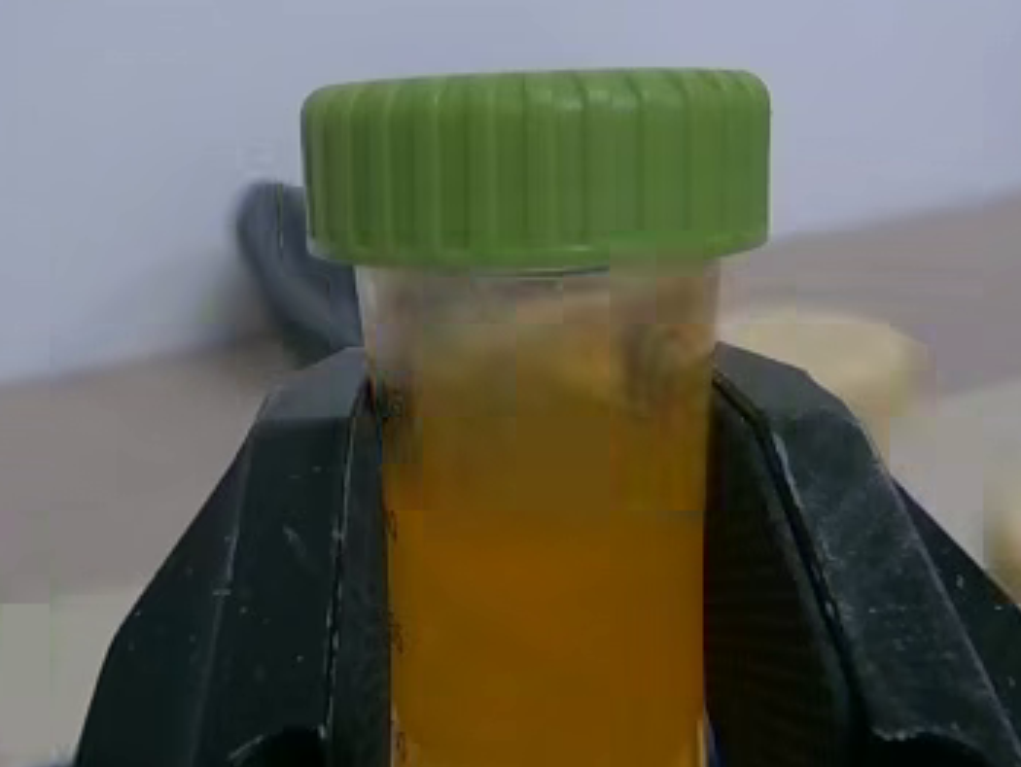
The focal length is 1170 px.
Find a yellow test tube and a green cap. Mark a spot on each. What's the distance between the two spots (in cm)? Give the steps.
Yellow test tube: at (535, 226), depth ≈ 7.0 cm
Green cap: at (602, 167), depth ≈ 6.9 cm
Gap across the image ≈ 0.5 cm
Depth gap = 7.0 − 6.9 = 0.1 cm
Total distance = √(gap across the image² + depth gap²) = √(0.5² + 0.1²) = 0.5 cm
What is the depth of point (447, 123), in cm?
7.0
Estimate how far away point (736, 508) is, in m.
0.07
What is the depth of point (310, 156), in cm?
8.1
